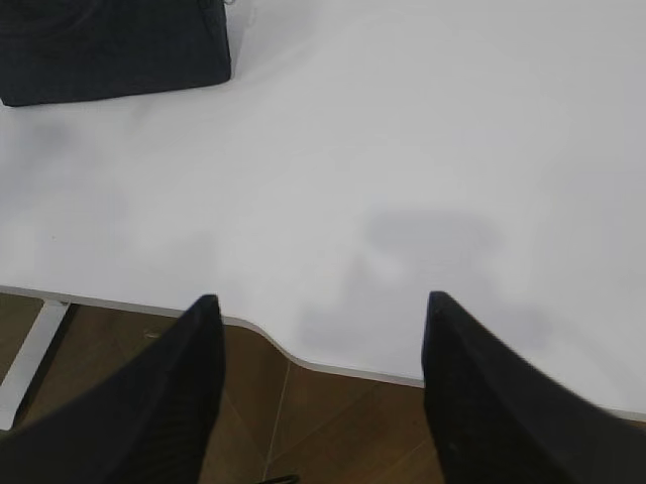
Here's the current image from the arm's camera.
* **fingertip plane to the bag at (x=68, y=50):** 38.6 centimetres
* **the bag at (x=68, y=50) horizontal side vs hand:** left
